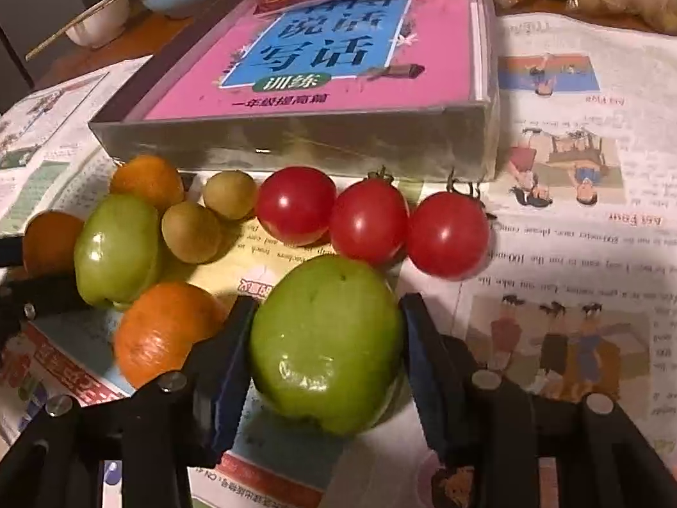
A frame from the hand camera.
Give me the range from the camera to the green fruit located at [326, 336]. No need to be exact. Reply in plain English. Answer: From the viewpoint of this photo, the green fruit located at [326, 336] is 94 mm away.
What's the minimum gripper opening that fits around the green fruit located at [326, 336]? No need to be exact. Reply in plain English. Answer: The width of the green fruit located at [326, 336] is 41 mm.
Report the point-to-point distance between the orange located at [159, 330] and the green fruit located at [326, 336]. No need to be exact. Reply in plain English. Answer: The distance separating the orange located at [159, 330] and the green fruit located at [326, 336] is roughly 52 mm.
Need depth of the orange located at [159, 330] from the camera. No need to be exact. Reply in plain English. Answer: The camera sees the orange located at [159, 330] at a depth of 106 mm.
